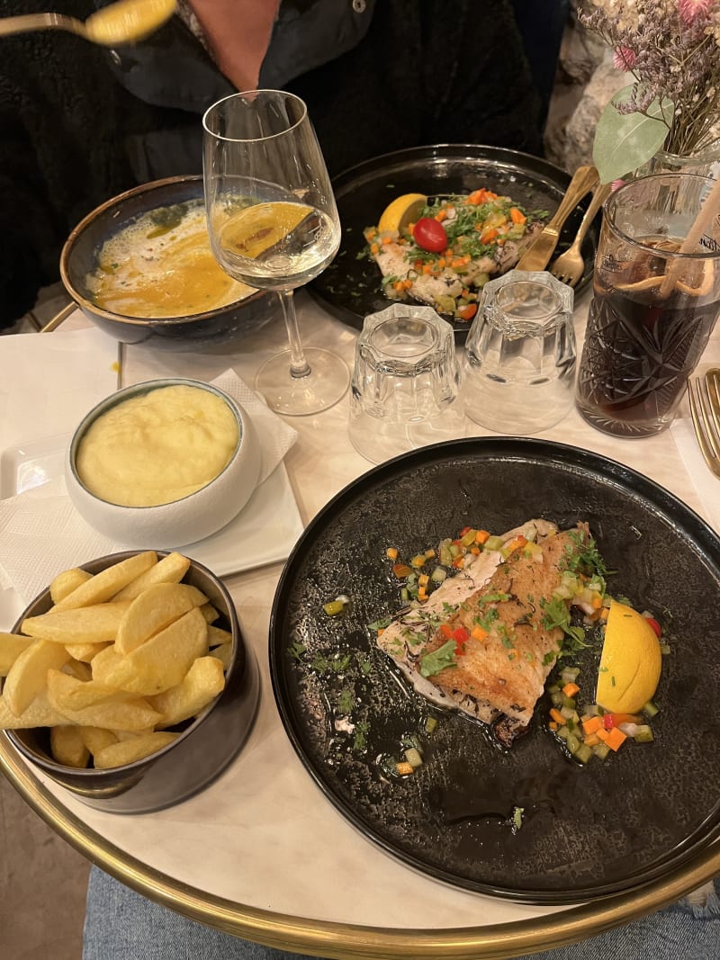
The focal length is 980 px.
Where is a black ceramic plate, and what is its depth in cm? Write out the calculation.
Location: (432, 178)
Endpoints: (308, 288), (562, 170)
Apparent span = sqrt((562 - 308)**2 + (288 - 170)**2) = 280 px
Actual span ~ 23.3 cm
Depth = focal length * actual span / apparent span = 980 * 23.3 / 280 = 81.5 cm
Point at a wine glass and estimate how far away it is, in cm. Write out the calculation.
Location: (274, 228)
Endpoints: (252, 90), (310, 413)
Apparent span = sqrt((310 - 252)**2 + (413 - 90)**2) = 328 px
Actual span ~ 20.8 cm
Depth = focal length * actual span / apparent span = 980 * 20.8 / 328 = 62.1 cm
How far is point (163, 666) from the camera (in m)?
0.462
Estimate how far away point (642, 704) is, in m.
0.507
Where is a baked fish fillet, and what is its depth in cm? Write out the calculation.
Location: (489, 630)
Endpoints: (439, 703), (579, 524)
Apparent span = sqrt((579 - 439)**2 + (703 - 524)**2) = 227 px
Actual span ~ 12.2 cm
Depth = focal length * actual span / apparent span = 980 * 12.2 / 227 = 52.7 cm
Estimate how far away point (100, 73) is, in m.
0.909
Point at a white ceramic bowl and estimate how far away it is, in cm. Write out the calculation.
Location: (176, 512)
Endpoints: (73, 504), (259, 466)
Apparent span = sqrt((259 - 73)**2 + (504 - 466)**2) = 190 px
Actual span ~ 10.9 cm
Depth = focal length * actual span / apparent span = 980 * 10.9 / 190 = 56.2 cm
